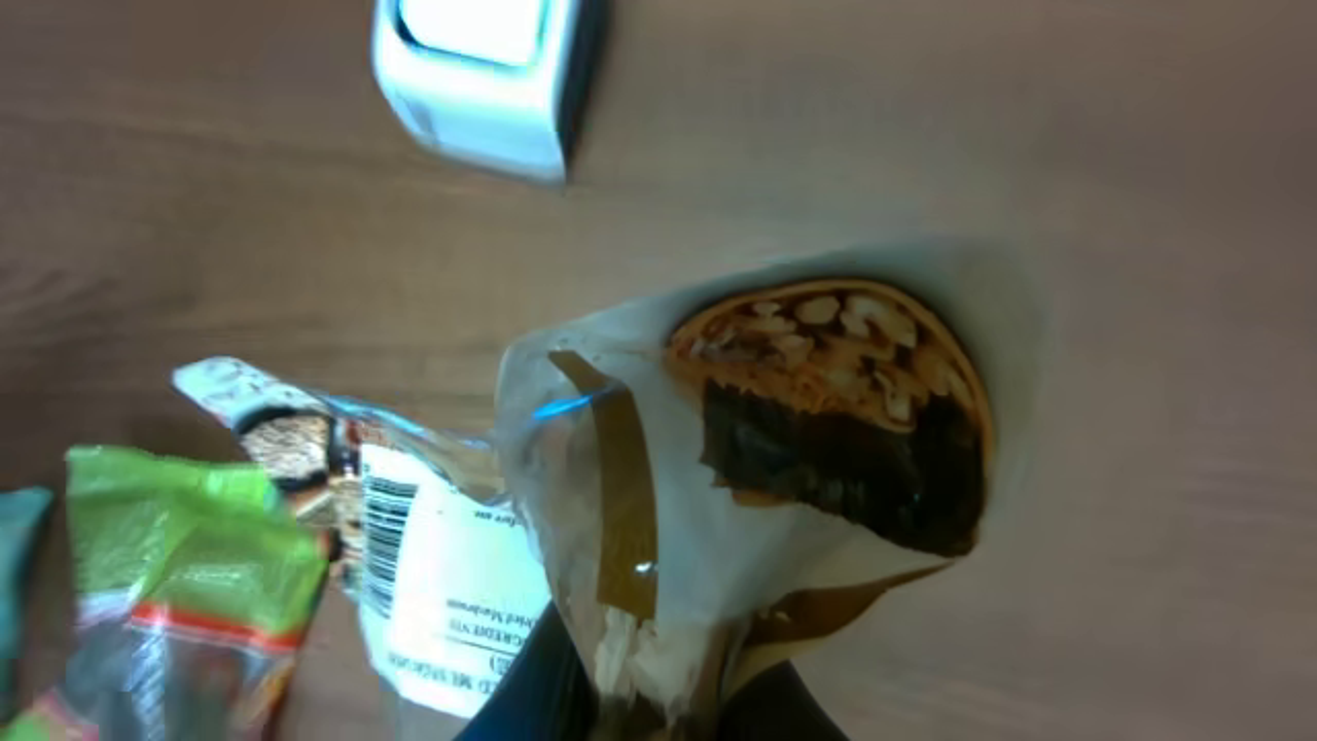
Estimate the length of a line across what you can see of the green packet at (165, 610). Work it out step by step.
True size ~ 11.4 cm
Endpoints: (76, 589), (302, 644)
Size in the image = sqrt((302 - 76)**2 + (644 - 589)**2) = 233 px
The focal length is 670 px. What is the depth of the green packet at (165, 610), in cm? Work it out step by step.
Distance from the camera = focal length * true size / size in the image = 670 * 11.4 / 233 = 32.8 cm
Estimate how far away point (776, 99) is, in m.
0.345
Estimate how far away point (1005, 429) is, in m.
0.315
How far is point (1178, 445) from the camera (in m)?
0.305
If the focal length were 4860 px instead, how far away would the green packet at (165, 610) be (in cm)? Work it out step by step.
Distance from the camera = focal length * true size / size in the image = 4860 * 11.4 / 233 = 237.8 cm
